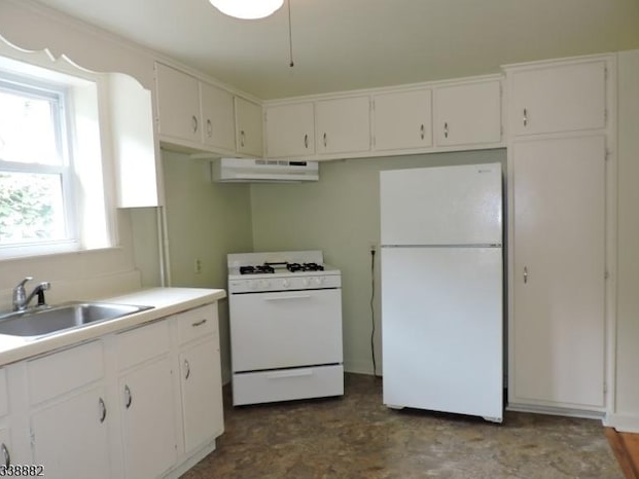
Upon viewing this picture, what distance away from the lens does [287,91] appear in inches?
136

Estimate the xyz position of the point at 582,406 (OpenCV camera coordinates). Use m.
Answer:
(1.70, 1.08, 2.95)

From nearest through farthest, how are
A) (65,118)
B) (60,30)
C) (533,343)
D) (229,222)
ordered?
(60,30) → (65,118) → (533,343) → (229,222)

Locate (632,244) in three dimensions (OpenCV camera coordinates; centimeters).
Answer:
(192, 3, 280)

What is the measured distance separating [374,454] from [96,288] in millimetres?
1817

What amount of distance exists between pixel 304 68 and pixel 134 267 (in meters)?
1.64

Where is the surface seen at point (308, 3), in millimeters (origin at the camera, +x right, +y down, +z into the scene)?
(-50, -1040, 2008)

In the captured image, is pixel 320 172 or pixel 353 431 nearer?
pixel 353 431

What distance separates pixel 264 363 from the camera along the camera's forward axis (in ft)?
10.6

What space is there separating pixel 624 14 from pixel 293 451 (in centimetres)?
288

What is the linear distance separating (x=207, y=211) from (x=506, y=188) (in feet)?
7.14

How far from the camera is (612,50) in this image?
9.05 feet

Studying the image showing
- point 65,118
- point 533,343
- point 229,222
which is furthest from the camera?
point 229,222

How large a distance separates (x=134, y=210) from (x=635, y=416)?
11.0 ft

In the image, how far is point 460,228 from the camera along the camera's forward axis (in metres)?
2.88

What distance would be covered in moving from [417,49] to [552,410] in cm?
250

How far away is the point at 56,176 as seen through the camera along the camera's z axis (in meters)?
2.49

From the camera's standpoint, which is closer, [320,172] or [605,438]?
[605,438]

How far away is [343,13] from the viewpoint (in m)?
2.13

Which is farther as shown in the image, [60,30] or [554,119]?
[554,119]

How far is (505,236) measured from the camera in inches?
131

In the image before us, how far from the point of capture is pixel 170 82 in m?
2.67

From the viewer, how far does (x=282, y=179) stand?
344cm
